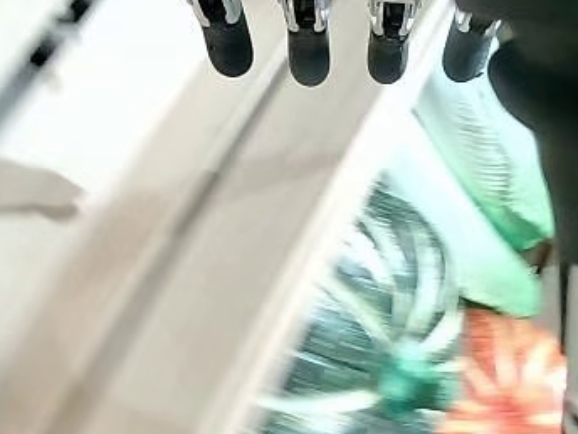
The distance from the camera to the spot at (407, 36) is 15.5 cm.
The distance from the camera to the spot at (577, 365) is 6.8 cm.
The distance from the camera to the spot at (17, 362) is 25.6 cm.
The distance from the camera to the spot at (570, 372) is 7.2 cm.
